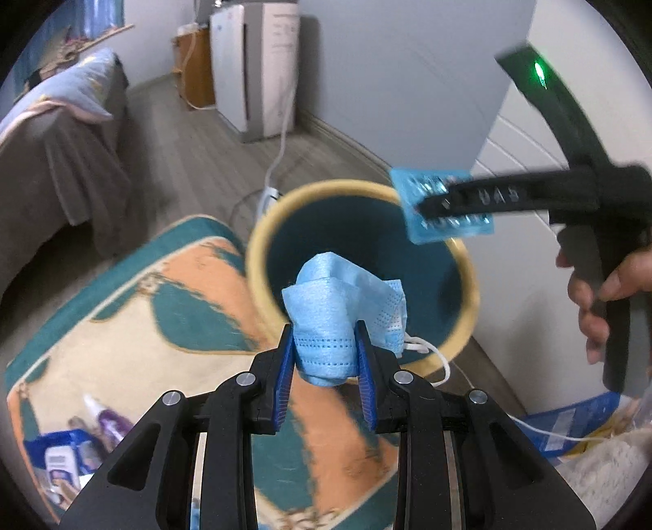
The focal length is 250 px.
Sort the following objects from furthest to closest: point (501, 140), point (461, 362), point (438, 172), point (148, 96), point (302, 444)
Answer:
point (148, 96) → point (461, 362) → point (501, 140) → point (438, 172) → point (302, 444)

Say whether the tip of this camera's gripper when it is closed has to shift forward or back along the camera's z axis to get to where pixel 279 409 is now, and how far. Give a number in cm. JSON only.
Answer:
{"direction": "back", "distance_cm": 6.2}

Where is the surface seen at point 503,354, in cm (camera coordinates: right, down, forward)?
(38.4, 18.4, 42.4)

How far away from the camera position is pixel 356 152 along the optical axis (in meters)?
0.780

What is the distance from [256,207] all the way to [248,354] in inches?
20.51

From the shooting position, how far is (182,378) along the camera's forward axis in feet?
0.639

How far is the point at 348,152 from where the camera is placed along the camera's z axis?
812 mm

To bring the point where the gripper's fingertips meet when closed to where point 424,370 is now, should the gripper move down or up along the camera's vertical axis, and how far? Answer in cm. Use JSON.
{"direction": "down", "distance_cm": 5.2}

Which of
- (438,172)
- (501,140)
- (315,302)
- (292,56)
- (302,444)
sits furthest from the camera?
(292,56)

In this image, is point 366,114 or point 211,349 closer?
point 211,349

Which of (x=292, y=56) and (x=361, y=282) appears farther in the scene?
(x=292, y=56)

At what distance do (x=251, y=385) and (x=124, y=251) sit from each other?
2.337ft

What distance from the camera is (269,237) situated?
0.260 metres

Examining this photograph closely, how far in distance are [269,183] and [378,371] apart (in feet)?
2.385

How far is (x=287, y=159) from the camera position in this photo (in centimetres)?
80.1

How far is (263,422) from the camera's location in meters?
0.061

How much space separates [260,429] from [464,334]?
220 millimetres

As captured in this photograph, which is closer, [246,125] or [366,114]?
[366,114]

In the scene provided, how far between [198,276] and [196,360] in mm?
94

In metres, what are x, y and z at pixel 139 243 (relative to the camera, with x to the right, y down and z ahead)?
(-0.518, -0.071, 0.551)

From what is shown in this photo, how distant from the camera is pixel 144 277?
24.0cm

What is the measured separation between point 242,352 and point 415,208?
0.635ft

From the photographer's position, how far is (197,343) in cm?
21.4

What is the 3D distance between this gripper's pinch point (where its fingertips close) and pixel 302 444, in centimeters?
12.2

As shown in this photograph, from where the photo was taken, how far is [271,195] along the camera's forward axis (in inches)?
22.48

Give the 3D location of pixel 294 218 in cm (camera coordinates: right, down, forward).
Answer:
(-3.9, -6.2, 30.1)

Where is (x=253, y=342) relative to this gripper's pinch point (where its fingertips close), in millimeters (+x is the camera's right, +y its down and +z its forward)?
(-67, 33, 89)
